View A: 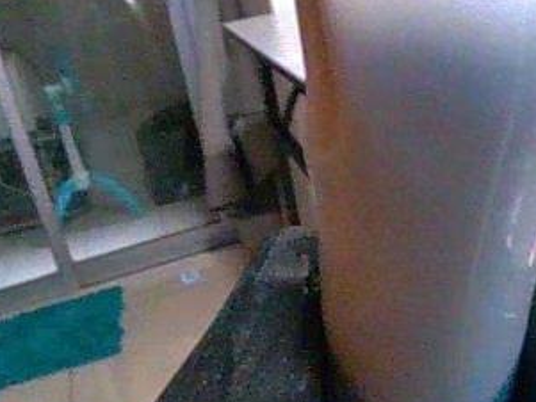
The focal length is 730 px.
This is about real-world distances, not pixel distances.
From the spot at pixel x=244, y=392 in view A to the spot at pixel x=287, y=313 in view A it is 1.1 centimeters.
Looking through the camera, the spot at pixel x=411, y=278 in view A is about 5.9 centimeters away.
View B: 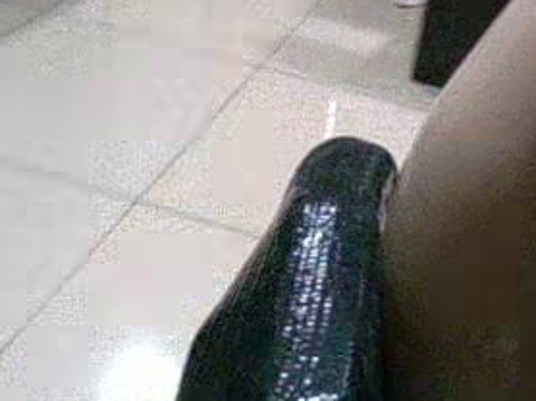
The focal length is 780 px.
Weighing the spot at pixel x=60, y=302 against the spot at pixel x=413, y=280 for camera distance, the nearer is the spot at pixel x=413, y=280.
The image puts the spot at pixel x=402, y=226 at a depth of 6.6 centimeters.
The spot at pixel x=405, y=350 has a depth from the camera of 6.9 centimeters.
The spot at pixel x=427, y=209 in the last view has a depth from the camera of 6.3 centimeters.
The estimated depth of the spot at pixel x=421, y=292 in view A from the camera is 5.9 centimeters.
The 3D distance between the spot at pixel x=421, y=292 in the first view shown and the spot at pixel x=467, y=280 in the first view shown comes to 0.4 centimeters.
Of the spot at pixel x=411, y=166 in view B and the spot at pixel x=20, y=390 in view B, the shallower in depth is the spot at pixel x=411, y=166 in view B.
